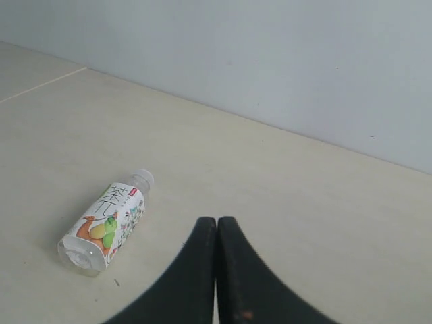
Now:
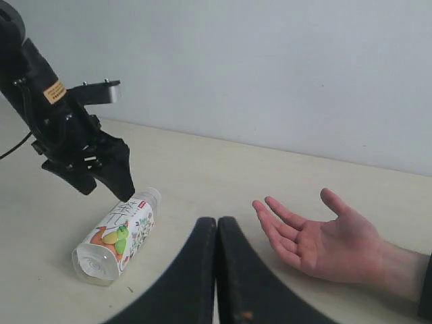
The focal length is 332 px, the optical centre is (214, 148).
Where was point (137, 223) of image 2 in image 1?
[127, 213]
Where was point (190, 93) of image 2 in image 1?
[191, 57]
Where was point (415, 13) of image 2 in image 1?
out of view
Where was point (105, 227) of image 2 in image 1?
[93, 218]
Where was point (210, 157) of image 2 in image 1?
[208, 131]
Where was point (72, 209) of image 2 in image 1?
[60, 183]
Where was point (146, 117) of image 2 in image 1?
[143, 76]
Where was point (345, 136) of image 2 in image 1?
[354, 123]
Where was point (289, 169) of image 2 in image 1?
[289, 154]
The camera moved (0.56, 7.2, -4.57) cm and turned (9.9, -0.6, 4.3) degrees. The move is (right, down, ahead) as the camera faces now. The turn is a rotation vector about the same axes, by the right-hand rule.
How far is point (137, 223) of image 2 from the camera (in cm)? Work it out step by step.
In image 1: (127, 213)
Lens distortion: small
With the camera's turn undone = (127, 213) rotated by (-9.9, 0.6, -4.3) degrees = (134, 282)
Parallax in y = 282 - 223 = 59 px
Pixels from centre = 282 - 148 = 134 px
Depth = (focal length * move down - pixels from centre * move ahead) / parallax = (332 * 7.2 - 134 * (-4.57)) / 59 = (2390.4 - (-612.38)) / 59 = 3002.78 / 59 = 50.9 cm
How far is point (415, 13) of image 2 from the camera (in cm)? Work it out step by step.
In image 1: out of view, so can't triangulate
Depth by eye: about 56.1 cm
